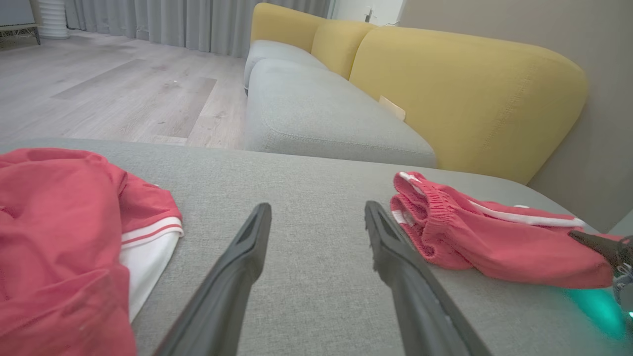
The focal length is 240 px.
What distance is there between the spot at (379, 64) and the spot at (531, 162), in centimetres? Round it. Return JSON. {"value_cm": 81}
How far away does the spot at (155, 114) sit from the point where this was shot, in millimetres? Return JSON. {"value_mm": 1250}
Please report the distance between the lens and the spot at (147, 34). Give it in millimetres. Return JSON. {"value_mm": 2827}
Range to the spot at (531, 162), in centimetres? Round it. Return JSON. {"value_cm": 72}
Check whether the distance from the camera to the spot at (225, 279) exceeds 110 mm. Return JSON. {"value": false}
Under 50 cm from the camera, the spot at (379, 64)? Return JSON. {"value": false}
